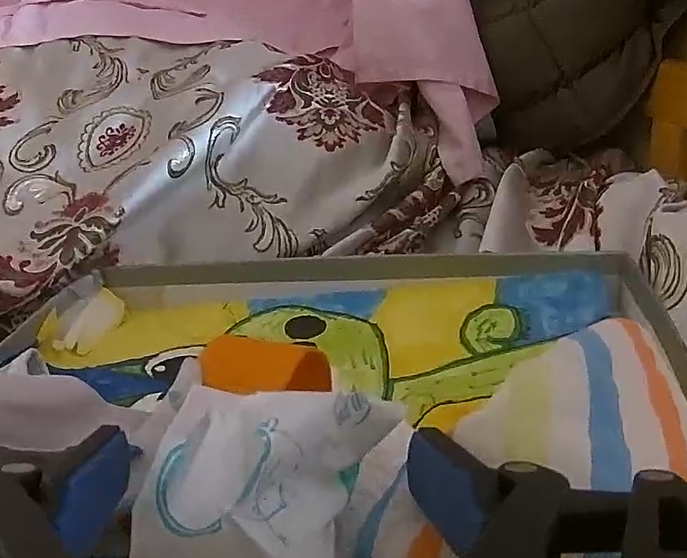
- Give the pixel coordinates of a white printed cloth.
- (261, 476)
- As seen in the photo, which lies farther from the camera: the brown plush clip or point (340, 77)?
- Not in frame
- If you measured straight from point (503, 347) to the striped cloth at pixel (590, 401) with a ruler, what would you get? A rough figure will do. Write numbers in words.
- Seventeen centimetres
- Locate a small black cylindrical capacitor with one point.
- No small black cylindrical capacitor visible
- Is it the orange roll or point (147, 134) that's closer to the camera?
- The orange roll
